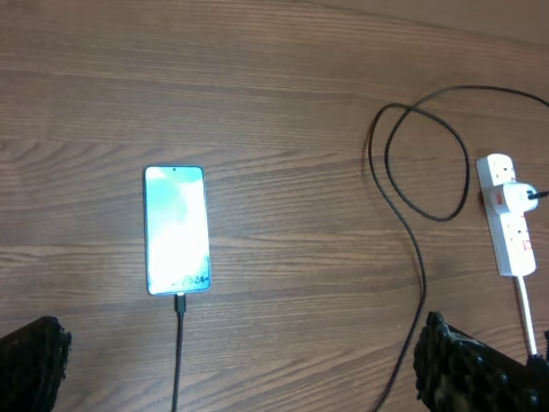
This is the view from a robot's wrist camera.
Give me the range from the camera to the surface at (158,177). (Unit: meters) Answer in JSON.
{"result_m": 0.454}

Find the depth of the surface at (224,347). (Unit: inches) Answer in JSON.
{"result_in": 17.9}

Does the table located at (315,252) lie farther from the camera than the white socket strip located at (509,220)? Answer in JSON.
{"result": false}

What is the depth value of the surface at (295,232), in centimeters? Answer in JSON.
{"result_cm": 52.1}

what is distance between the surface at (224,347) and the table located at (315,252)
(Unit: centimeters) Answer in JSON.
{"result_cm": 17.6}

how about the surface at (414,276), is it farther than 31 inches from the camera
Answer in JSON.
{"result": false}

